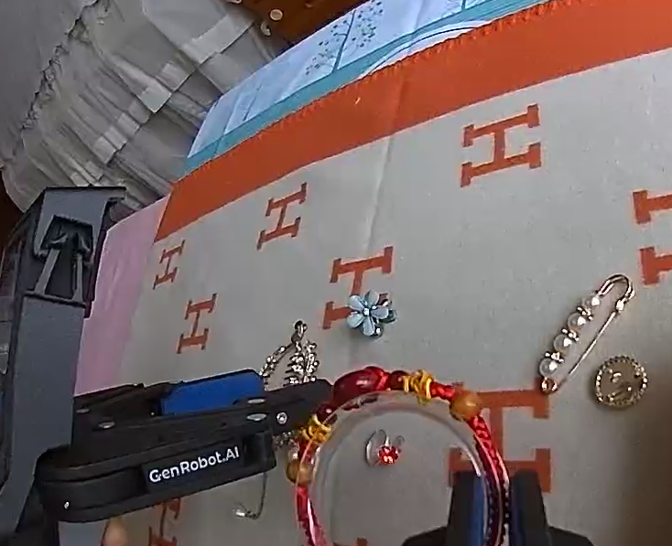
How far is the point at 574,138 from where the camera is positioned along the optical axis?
0.242 m

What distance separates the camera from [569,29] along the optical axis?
0.921ft

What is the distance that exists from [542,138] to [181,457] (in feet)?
0.701

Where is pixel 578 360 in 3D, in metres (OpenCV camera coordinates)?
(0.088, 0.032, 0.190)

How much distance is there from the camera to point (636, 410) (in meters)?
0.167

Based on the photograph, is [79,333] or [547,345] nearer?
[79,333]

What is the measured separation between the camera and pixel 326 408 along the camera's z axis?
146 millimetres

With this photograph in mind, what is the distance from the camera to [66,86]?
1.562 meters

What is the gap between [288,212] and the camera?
1.291 feet

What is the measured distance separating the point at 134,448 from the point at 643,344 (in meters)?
0.179

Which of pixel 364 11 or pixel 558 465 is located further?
pixel 364 11

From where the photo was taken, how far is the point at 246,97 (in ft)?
1.910

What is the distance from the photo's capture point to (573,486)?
0.172 metres

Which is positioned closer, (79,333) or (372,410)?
(372,410)

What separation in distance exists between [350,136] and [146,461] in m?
0.272

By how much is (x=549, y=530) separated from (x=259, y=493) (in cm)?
23.1

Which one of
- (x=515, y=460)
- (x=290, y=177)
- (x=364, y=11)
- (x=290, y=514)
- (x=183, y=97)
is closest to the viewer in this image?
(x=515, y=460)

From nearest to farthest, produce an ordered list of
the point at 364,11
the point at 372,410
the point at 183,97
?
the point at 372,410, the point at 364,11, the point at 183,97

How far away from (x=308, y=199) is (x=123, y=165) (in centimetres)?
153.5

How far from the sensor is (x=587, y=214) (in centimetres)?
21.9

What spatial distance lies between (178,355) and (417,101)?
0.254 metres

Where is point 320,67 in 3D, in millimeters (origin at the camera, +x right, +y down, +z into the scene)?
(-22, -184, 484)

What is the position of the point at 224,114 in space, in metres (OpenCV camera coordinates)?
(-0.131, -0.175, 0.604)
